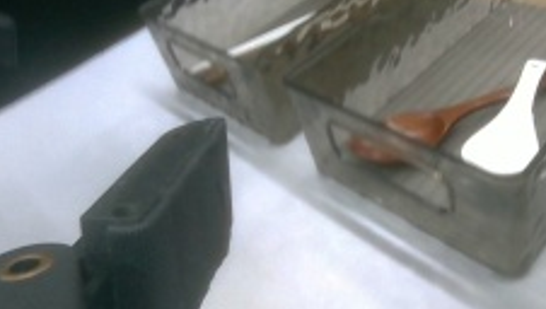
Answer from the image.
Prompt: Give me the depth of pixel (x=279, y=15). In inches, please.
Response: 20.6 in

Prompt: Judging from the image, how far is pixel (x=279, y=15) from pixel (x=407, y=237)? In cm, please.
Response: 30.6 cm

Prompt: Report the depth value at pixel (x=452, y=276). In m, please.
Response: 0.265 m

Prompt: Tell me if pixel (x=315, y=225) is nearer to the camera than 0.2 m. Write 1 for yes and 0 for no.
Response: 0

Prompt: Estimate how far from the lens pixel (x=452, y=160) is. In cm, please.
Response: 22.1 cm

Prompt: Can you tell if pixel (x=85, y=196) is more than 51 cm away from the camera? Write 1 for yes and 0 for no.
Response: 0

